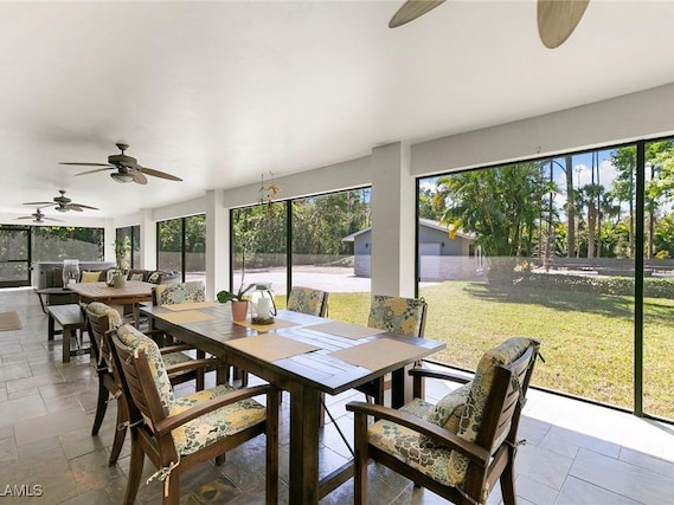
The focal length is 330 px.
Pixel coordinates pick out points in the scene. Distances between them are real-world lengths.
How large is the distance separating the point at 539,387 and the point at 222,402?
125 inches

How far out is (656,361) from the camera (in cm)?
277

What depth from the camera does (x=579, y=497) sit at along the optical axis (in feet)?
6.04

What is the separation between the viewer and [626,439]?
2.39m

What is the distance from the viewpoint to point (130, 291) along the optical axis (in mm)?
4608

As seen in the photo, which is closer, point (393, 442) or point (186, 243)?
point (393, 442)

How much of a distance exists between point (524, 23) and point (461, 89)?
2.48 ft

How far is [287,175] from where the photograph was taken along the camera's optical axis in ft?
18.2

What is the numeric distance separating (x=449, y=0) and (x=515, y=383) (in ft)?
5.77

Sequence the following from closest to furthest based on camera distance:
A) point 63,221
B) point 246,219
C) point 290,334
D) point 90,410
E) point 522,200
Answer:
point 290,334, point 90,410, point 522,200, point 246,219, point 63,221

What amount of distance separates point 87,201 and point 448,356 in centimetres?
896

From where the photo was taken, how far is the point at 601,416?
2743 mm

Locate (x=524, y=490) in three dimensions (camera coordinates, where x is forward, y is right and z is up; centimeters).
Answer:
(190, 107, -136)

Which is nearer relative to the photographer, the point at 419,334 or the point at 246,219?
the point at 419,334

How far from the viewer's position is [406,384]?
2065mm

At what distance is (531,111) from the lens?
2.91 m

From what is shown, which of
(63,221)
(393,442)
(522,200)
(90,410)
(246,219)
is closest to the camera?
(393,442)

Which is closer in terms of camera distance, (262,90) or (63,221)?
(262,90)

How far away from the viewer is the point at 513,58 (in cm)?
208

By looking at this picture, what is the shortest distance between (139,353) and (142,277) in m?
6.01

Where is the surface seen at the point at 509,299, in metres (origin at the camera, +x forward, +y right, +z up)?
(3.66, 1.90, -0.52)

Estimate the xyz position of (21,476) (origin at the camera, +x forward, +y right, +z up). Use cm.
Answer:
(200, -187, -132)

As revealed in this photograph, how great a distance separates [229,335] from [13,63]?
2.24 metres
